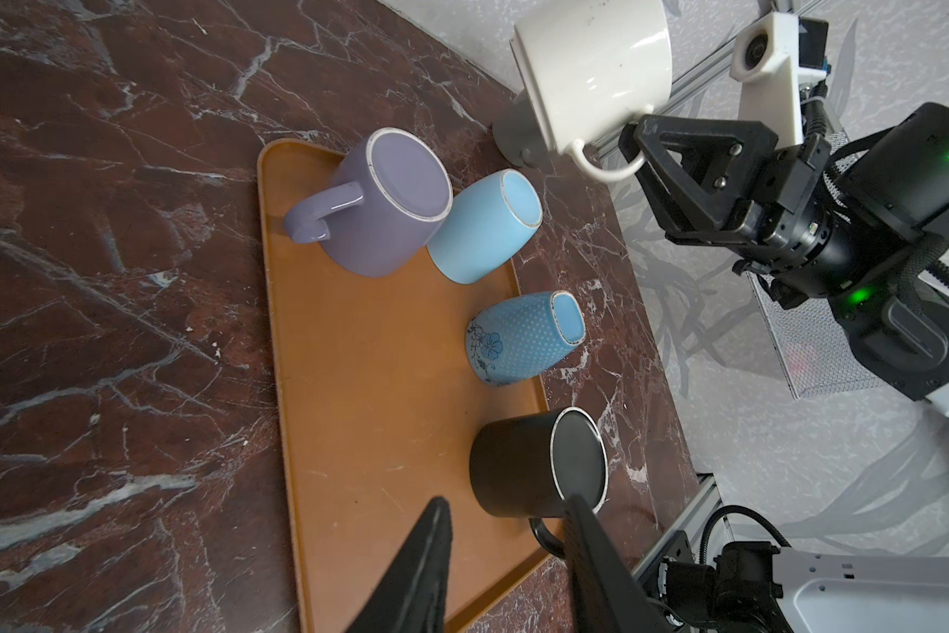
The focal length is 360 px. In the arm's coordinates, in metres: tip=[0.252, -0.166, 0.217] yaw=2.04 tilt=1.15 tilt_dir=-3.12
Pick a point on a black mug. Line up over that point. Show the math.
Black mug: at (535, 455)
Spot straight below the gripper: (274, 522)
Error right in the picture ≈ 0.154 m
Error up in the picture ≈ 0.043 m
Picture right, in the arm's axes = (cos(yaw), sin(yaw)) = (cos(2.04), sin(2.04)) = (-0.452, 0.892)
Picture up, in the arm's axes = (-sin(yaw), cos(yaw)) = (-0.892, -0.452)
Move = error right × picture right + error up × picture up = 0.154 × (-0.452, 0.892) + 0.043 × (-0.892, -0.452) = (-0.108, 0.118) m
New position = tip + move = (0.252, -0.166) + (-0.108, 0.118) = (0.144, -0.048) m
Distance to move = √((-0.108)² + 0.118²) = 0.160 m
Already lined up (within 0.02 m)? 0.160 ≥ 0.02, so no
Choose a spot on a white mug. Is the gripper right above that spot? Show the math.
White mug: at (589, 45)
Spot straight below the gripper: (274, 522)
Error right in the picture ≈ 0.038 m
Error up in the picture ≈ 0.221 m
Picture right, in the arm's axes = (cos(yaw), sin(yaw)) = (cos(2.04), sin(2.04)) = (-0.452, 0.892)
Picture up, in the arm's axes = (-sin(yaw), cos(yaw)) = (-0.892, -0.452)
Move = error right × picture right + error up × picture up = 0.038 × (-0.452, 0.892) + 0.221 × (-0.892, -0.452) = (-0.214, -0.066) m
New position = tip + move = (0.252, -0.166) + (-0.214, -0.066) = (0.038, -0.232) m
Distance to move = √((-0.214)² + (-0.066)²) = 0.224 m
Lined up (within 0.02 m)? 0.224 ≥ 0.02, so no
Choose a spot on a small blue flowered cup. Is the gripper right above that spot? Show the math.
Small blue flowered cup: at (528, 330)
Spot straight below the gripper: (274, 522)
Error right in the picture ≈ 0.146 m
Error up in the picture ≈ 0.142 m
Picture right, in the arm's axes = (cos(yaw), sin(yaw)) = (cos(2.04), sin(2.04)) = (-0.452, 0.892)
Picture up, in the arm's axes = (-sin(yaw), cos(yaw)) = (-0.892, -0.452)
Move = error right × picture right + error up × picture up = 0.146 × (-0.452, 0.892) + 0.142 × (-0.892, -0.452) = (-0.193, 0.066) m
New position = tip + move = (0.252, -0.166) + (-0.193, 0.066) = (0.059, -0.100) m
Distance to move = √((-0.193)² + 0.066²) = 0.204 m
Lined up (within 0.02 m)? 0.204 ≥ 0.02, so no
